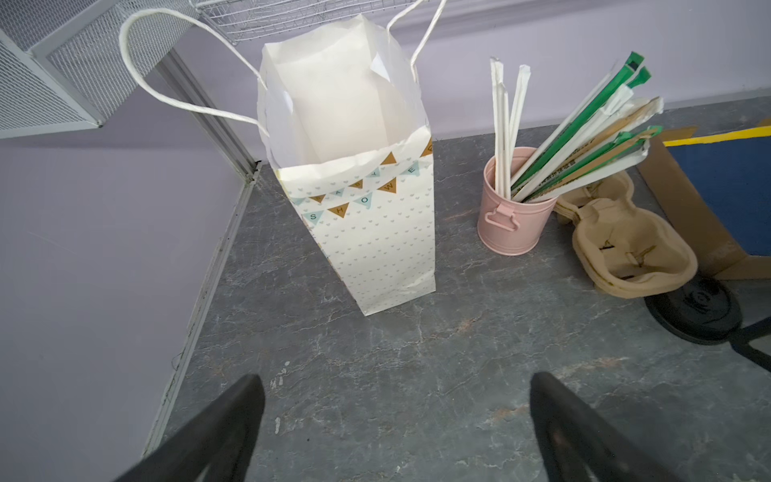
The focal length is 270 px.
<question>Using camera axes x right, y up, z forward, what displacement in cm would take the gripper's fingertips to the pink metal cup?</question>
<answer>(15.7, 7.4, 24.6)</answer>
